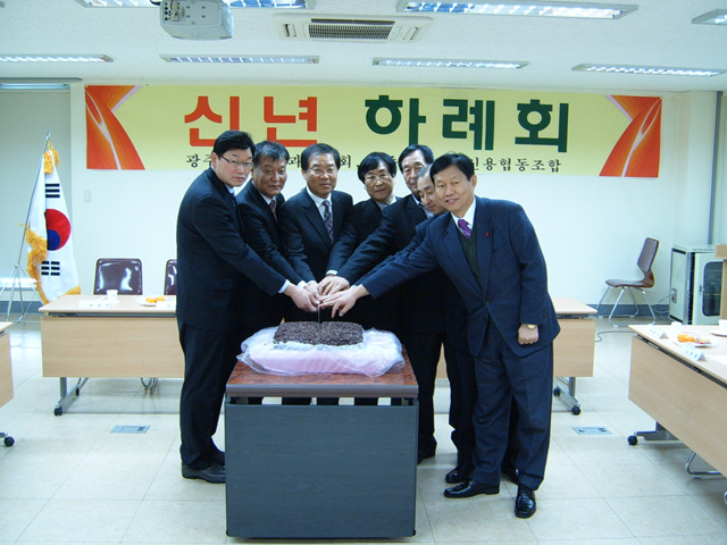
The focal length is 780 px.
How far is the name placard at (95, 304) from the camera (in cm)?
489.6
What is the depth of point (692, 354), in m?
3.76
